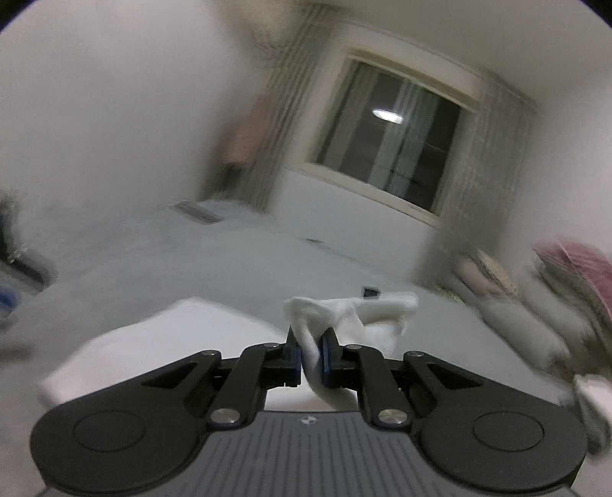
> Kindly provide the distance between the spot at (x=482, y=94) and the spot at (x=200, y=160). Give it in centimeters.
264.3 centimeters
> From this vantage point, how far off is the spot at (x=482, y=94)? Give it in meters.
1.983 meters
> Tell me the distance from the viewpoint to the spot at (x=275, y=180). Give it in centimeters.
233.3 centimeters
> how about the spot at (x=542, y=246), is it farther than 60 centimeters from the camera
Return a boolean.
true
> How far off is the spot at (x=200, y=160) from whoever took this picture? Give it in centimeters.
208.4 centimeters
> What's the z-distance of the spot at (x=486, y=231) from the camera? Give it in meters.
2.218 meters
